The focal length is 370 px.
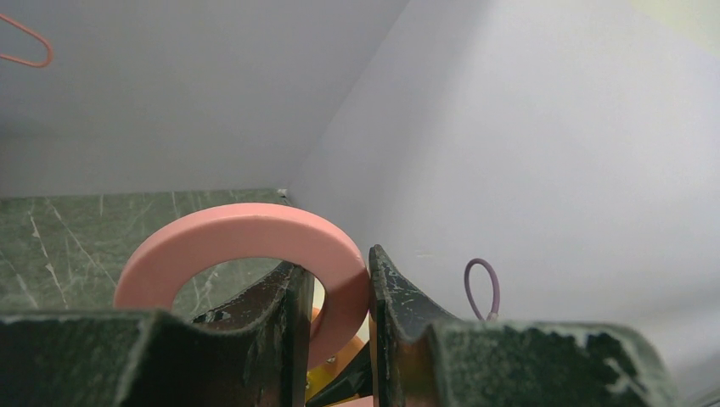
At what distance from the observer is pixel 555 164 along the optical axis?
755 millimetres

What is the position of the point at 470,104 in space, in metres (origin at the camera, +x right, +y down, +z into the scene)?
(0.258, -0.234, 0.843)

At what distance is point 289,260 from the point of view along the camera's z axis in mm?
108

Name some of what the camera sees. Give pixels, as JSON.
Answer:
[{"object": "pink ring", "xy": [246, 242]}]

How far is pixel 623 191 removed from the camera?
2.280 feet

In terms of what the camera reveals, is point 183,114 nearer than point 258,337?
No

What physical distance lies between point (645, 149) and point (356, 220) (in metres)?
0.673

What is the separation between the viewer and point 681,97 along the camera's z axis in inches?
25.18

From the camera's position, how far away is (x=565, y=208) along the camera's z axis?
2.462ft

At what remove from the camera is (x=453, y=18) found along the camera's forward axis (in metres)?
0.850

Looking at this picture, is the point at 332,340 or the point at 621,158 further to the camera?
the point at 621,158

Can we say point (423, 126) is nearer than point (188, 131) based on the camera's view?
No

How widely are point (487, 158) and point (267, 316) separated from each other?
82.8 centimetres

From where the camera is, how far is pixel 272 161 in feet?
3.388

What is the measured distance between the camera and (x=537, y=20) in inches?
29.73

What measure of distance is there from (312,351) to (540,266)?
778mm

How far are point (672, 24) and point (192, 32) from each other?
844mm

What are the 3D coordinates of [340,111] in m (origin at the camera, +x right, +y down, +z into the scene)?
(-0.054, -0.271, 1.051)
